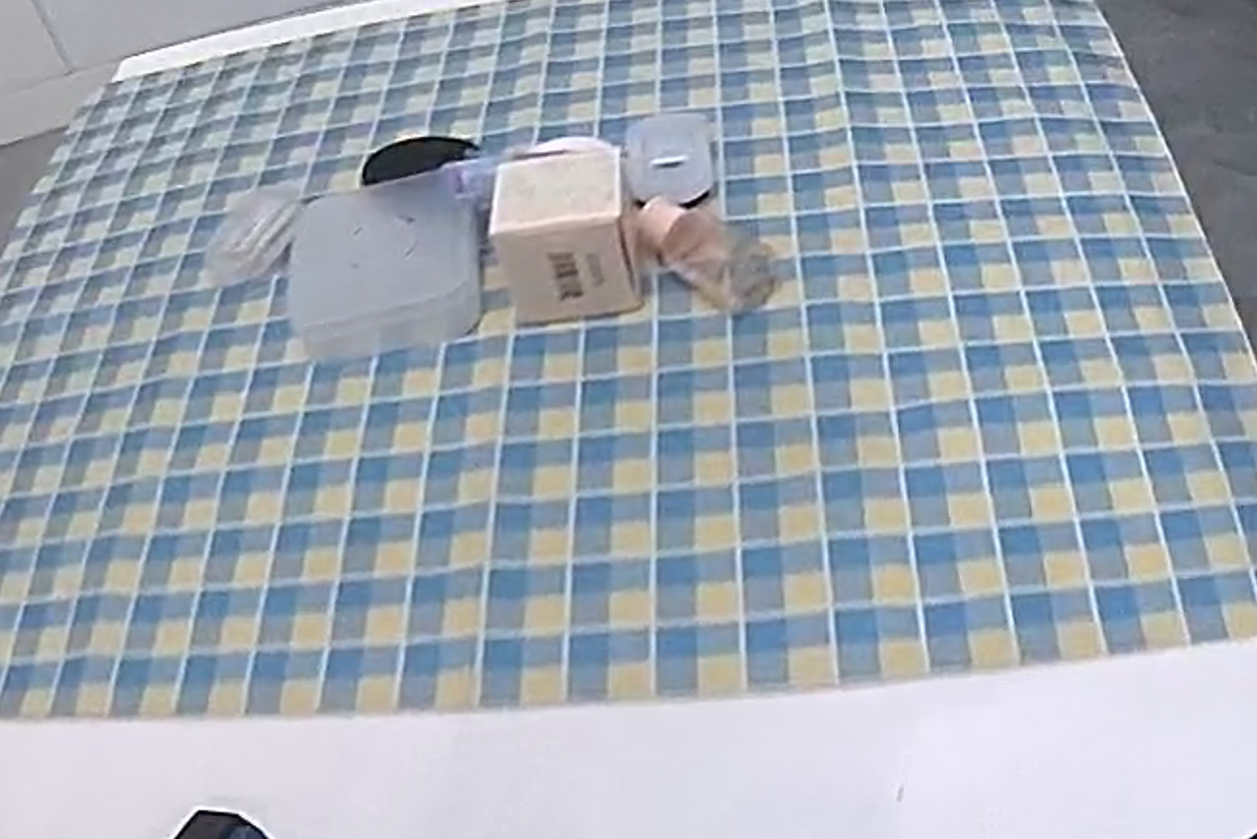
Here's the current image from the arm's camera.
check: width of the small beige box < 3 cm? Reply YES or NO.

NO

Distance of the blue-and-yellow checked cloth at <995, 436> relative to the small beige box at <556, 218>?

18.0 cm

